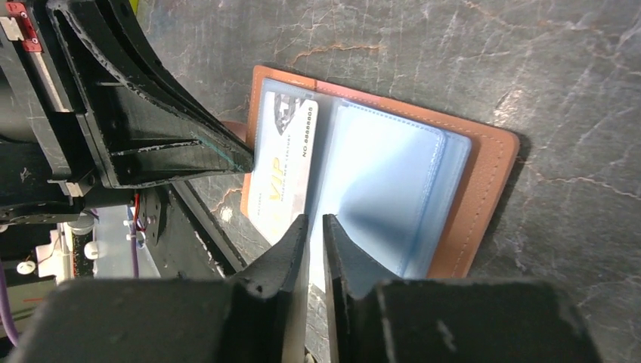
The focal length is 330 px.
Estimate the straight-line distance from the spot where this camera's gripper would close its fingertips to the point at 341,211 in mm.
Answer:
16

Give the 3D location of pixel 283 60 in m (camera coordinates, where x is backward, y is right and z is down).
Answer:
(-0.194, -0.021, -0.073)

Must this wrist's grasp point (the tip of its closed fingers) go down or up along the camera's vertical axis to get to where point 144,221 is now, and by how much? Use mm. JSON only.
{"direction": "down", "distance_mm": 31}

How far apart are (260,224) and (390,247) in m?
0.100

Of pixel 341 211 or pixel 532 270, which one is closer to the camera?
pixel 532 270

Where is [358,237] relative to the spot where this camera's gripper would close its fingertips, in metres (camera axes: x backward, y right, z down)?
(-0.003, 0.020, 0.008)

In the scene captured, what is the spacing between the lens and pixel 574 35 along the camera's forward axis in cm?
9.4

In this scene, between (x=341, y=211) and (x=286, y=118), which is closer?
(x=341, y=211)

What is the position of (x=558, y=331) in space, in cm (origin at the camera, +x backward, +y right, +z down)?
(-3.0, 2.2, 1.4)

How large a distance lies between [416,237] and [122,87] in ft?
0.548

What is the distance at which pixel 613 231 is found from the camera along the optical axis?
0.092 meters

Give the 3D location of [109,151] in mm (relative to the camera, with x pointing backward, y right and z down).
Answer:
(-181, -117, -17)

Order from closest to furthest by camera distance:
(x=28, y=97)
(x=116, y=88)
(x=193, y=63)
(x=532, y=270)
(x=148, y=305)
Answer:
(x=148, y=305), (x=532, y=270), (x=28, y=97), (x=116, y=88), (x=193, y=63)

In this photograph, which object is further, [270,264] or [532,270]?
[532,270]

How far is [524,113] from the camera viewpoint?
10.5 cm

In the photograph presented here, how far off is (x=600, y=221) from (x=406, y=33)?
0.311ft

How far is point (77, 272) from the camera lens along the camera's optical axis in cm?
78.4

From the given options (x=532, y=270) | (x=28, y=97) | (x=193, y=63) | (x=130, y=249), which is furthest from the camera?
(x=130, y=249)

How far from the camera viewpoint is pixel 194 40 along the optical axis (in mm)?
281

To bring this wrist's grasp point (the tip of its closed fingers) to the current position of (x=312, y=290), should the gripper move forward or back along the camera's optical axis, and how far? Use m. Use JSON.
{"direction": "forward", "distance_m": 0.042}

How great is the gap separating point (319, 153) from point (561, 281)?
0.112m

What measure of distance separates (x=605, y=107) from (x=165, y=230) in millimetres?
381

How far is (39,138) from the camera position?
0.164m

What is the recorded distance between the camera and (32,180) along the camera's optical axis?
1.046 ft

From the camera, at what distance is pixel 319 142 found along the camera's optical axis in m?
0.168

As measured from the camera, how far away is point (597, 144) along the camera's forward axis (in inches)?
3.65

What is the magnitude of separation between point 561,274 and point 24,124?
0.248m
